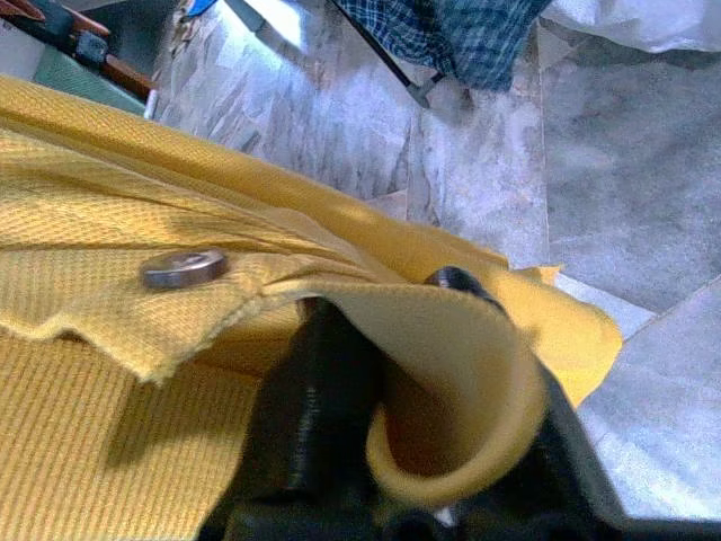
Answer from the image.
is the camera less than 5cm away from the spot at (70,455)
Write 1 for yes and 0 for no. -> 0
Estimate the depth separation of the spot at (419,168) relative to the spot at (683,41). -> 31.3cm
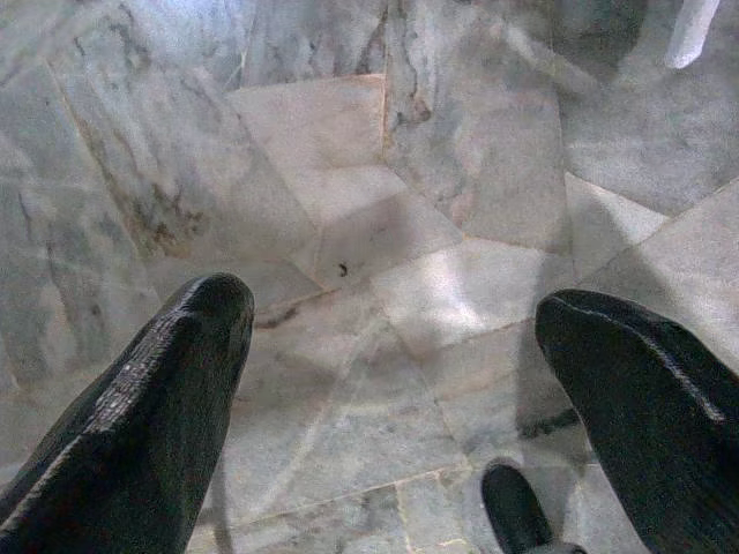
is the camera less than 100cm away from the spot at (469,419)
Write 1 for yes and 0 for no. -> 1
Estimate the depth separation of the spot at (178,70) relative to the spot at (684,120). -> 23.1cm
